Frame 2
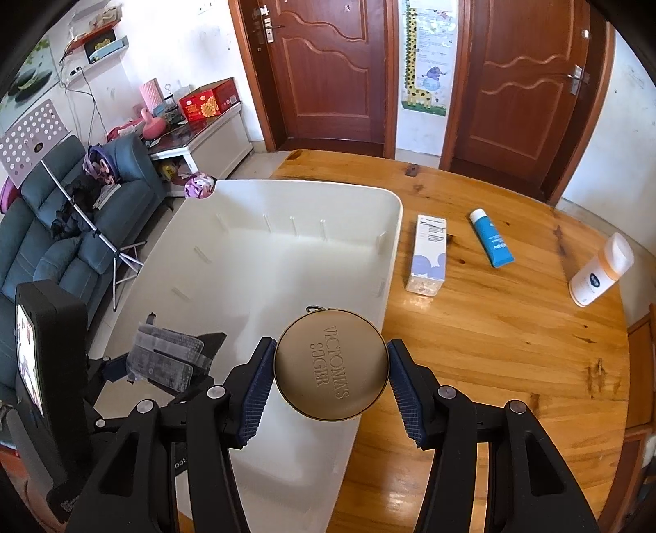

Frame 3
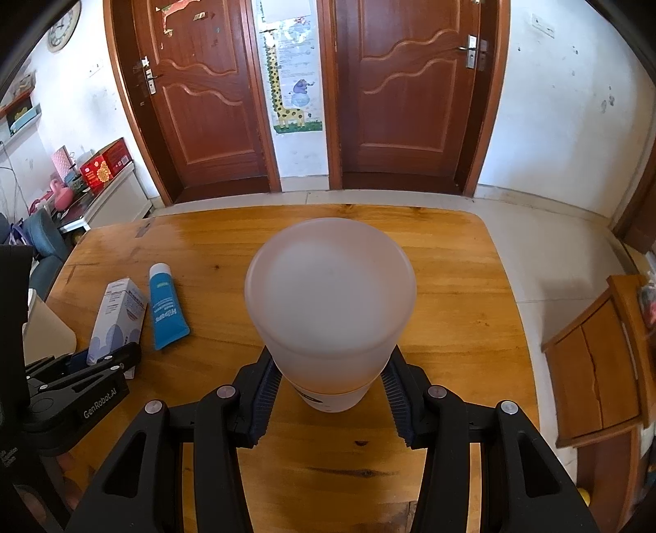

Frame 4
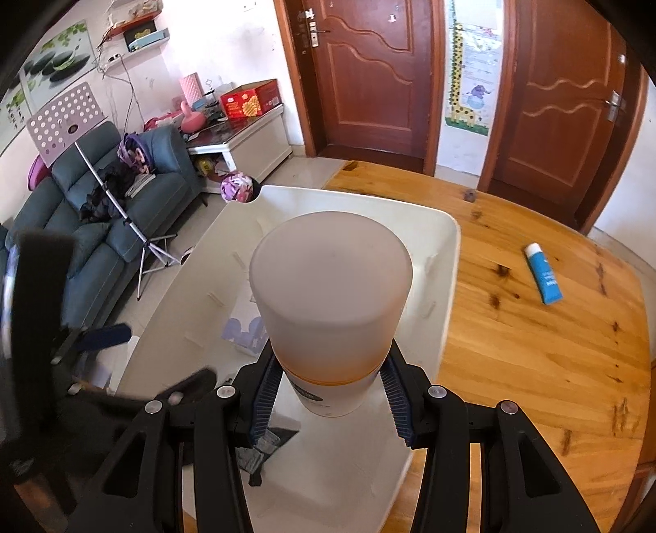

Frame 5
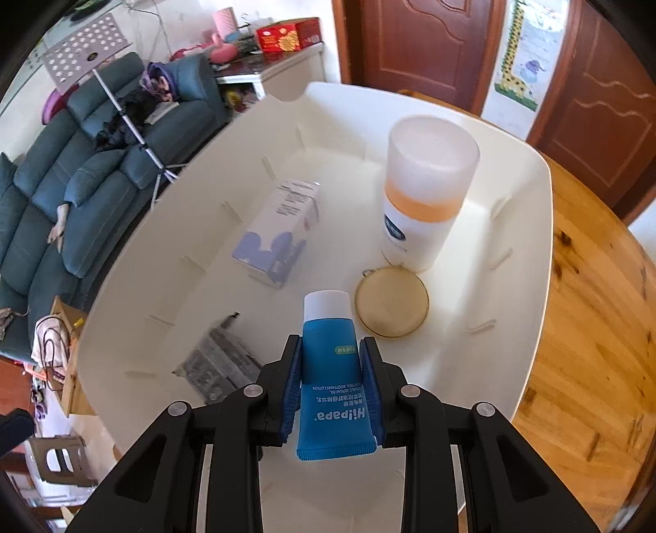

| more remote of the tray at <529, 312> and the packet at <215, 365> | the packet |
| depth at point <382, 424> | 0.067 meters |
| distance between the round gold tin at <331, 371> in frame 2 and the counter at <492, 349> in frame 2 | 0.205 meters |
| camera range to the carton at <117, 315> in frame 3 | 0.146 meters |
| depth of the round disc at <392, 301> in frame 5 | 0.169 meters |
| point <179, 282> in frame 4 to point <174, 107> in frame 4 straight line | 2.385 meters |
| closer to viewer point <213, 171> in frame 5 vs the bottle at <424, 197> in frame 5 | the bottle at <424, 197> in frame 5 |
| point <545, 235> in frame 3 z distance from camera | 1.149 meters |
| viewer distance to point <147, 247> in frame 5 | 0.147 meters |
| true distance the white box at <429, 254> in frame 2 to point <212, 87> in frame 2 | 1.611 meters |
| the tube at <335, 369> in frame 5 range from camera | 0.101 meters |
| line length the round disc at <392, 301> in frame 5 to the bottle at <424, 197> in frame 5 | 0.081 meters |
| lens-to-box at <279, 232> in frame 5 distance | 0.177 meters |
